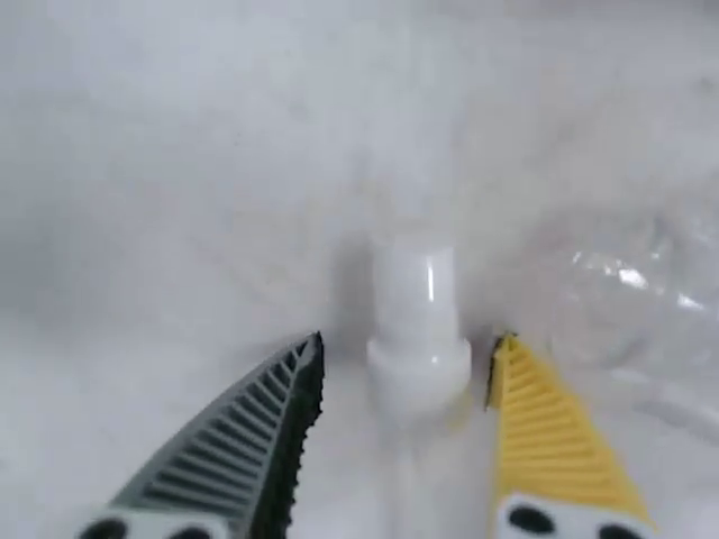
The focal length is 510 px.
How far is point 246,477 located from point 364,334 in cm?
5.0

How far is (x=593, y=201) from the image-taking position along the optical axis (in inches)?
4.55

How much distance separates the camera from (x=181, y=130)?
10.9 centimetres

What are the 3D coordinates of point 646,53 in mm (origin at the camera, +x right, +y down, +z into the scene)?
(58, -44, 104)

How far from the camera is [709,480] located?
14.6 cm

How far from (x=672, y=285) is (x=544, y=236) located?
35 mm

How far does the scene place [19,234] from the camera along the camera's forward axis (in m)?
0.118

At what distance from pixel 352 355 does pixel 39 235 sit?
79mm

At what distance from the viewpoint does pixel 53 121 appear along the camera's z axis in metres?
0.108

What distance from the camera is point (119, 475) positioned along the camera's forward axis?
0.474 ft

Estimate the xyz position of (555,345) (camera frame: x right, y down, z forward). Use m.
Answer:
(0.050, 0.019, 0.130)

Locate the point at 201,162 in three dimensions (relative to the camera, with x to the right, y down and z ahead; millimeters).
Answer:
(-35, -24, 111)

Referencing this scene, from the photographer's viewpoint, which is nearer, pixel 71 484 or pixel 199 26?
pixel 199 26

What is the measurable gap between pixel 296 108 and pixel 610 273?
0.083 meters

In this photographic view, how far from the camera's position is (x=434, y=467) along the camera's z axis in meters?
0.144

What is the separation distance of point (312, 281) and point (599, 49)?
0.079 m

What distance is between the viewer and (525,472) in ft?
0.282

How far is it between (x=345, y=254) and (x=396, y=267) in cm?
1.3

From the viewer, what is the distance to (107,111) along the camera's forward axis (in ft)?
0.352

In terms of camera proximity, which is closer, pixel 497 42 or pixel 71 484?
pixel 497 42

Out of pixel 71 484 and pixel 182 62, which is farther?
pixel 71 484
